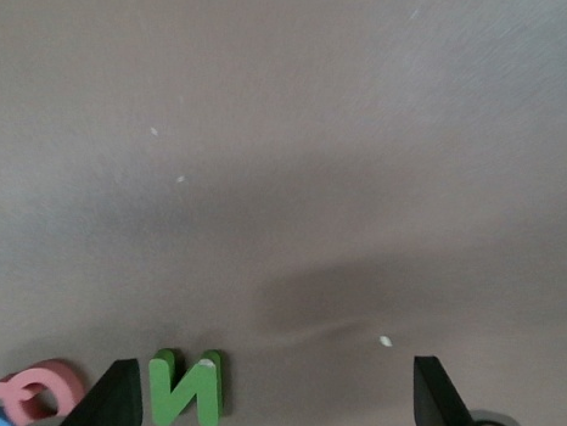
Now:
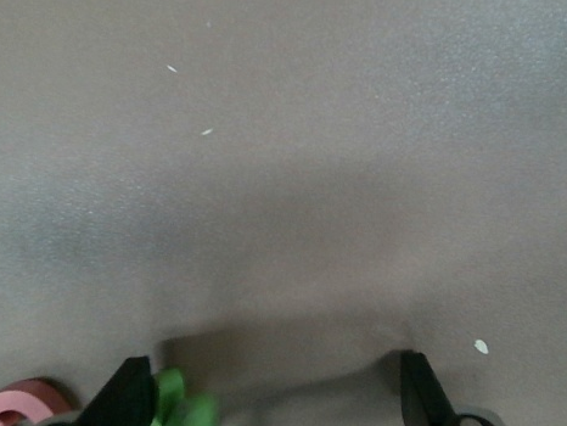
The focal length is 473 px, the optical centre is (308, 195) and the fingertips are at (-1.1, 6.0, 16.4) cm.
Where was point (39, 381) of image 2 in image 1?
[58, 361]
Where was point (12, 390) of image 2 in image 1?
[38, 367]
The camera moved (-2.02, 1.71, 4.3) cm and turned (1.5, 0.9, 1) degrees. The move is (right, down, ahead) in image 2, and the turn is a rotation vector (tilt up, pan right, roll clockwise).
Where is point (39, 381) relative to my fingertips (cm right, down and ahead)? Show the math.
In image 1: (58, 361)
Lens distortion: small
Corrected for the turn = (58, 361) rotated by (-1.5, -0.9, -1) degrees = (49, 381)
Shift in x = 49 - 39 = 10 px
Pixels from centre = 49 - 308 = -259 px
Depth = (focal length * move right - pixels from centre * move ahead) / shift = (473 * (-2.02) - (-259) * 4.3) / 10 = (-955.46 - (-1113.7)) / 10 = 158.24 / 10 = 15.8 cm
Right of the camera = (x - centre x) * depth / focal length = (39 - 308) * 15.8 / 473 = -9.0 cm
Down from the camera = (y - centre y) * depth / focal length = (381 - 195) * 15.8 / 473 = 6.2 cm
Offset = (right, down, depth) - fingertips = (-9.0, 6.2, 15.8) - (-1.1, 6.0, 16.4) = (-7.9, 0.2, -0.6) cm
Between the fingers? no
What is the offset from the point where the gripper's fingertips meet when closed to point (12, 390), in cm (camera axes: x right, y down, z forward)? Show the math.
In image 1: (38, 367)
Lens distortion: small
Corrected for the turn = (38, 367) rotated by (-1.5, -0.9, -1) degrees = (28, 388)
Shift in x = 28 - 12 = 16 px
Pixels from centre = 28 - 308 = -280 px
Depth = (focal length * move right - pixels from centre * move ahead) / shift = (473 * (-2.02) - (-280) * 4.3) / 16 = (-955.46 - (-1204)) / 16 = 248.54 / 16 = 15.5 cm
Right of the camera ≈ -9.8 cm
Down from the camera ≈ 6.5 cm
Offset = (right, down, depth) - fingertips = (-9.8, 6.5, 15.5) - (-1.1, 6.0, 16.4) = (-8.7, 0.5, -0.9) cm
Between the fingers? no
